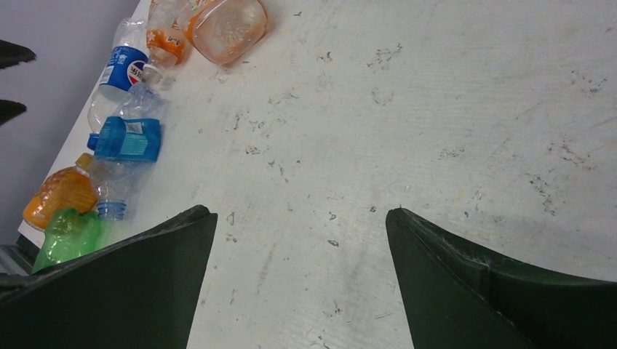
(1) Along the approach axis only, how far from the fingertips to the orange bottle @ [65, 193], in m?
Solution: 0.177 meters
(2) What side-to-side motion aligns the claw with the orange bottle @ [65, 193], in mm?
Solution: 331 millimeters left
